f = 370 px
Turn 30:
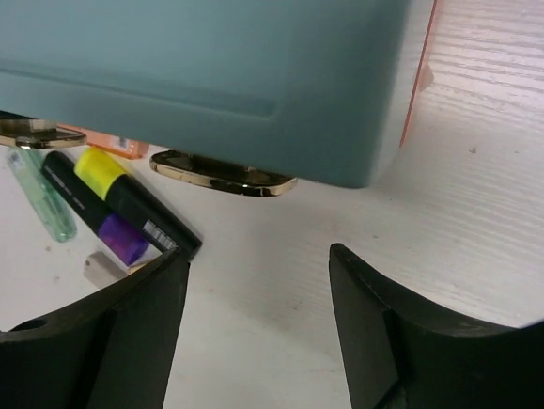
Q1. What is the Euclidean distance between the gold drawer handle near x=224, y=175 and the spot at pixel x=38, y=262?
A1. 31 cm.

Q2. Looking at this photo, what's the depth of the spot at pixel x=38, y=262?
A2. 33 cm.

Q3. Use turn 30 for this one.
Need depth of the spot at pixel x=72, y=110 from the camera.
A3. 7 cm.

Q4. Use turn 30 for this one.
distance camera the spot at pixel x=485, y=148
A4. 18 cm.

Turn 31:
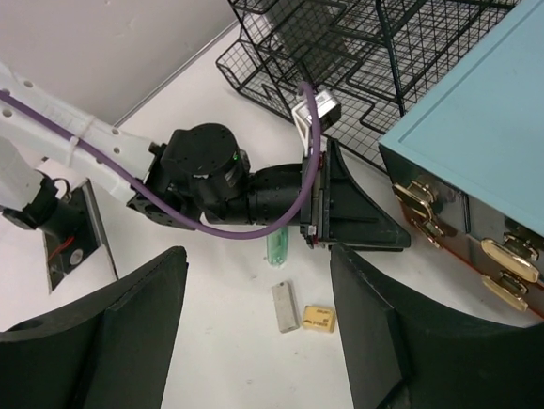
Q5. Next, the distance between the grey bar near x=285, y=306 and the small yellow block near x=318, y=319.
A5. 4 cm.

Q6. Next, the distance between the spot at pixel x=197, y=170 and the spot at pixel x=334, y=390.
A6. 25 cm.

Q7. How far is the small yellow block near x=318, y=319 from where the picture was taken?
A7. 39 cm.

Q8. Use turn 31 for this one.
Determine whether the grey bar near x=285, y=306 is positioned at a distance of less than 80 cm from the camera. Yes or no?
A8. Yes.

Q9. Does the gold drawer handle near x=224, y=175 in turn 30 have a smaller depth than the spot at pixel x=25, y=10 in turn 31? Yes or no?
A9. Yes.

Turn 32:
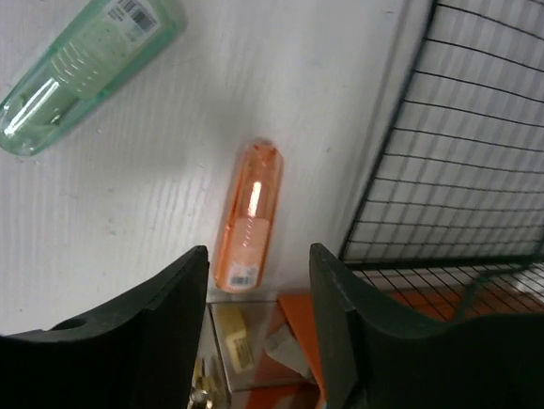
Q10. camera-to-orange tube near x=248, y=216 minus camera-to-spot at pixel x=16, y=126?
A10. 5 cm.

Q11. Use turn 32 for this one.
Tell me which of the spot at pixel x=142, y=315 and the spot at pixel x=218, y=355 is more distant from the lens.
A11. The spot at pixel x=218, y=355.

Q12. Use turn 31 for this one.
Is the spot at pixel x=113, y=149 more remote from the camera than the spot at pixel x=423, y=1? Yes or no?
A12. No.

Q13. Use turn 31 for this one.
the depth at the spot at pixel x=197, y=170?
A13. 31 cm.

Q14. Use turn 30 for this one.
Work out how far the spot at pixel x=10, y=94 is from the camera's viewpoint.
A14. 8 cm.

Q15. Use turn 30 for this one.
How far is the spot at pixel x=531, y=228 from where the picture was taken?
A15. 18 cm.

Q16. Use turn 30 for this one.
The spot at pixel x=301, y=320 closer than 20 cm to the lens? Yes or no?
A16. No.

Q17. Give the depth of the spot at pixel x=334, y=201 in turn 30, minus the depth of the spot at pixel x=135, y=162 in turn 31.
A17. -16 cm.

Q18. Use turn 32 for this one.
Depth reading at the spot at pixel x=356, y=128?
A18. 20 cm.

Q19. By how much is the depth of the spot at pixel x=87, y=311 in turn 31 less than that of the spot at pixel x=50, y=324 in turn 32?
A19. 12 cm.

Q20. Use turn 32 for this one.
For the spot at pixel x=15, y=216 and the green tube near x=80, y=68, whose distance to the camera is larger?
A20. The spot at pixel x=15, y=216.

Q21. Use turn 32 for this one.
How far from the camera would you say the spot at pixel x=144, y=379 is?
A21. 8 cm.

